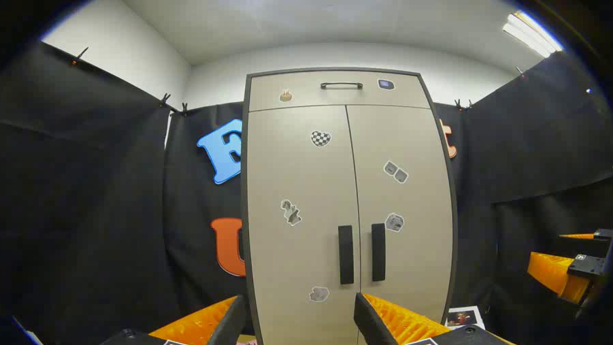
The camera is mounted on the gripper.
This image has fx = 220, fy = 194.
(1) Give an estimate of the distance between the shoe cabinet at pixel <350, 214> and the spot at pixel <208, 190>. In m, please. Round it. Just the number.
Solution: 0.79
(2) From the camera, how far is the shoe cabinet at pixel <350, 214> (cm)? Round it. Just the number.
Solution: 50
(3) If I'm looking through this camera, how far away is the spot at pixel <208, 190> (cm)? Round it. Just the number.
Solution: 101
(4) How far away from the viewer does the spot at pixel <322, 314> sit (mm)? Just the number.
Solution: 445
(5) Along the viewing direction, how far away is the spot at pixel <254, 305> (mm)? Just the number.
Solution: 449
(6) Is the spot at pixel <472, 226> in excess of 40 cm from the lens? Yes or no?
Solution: Yes
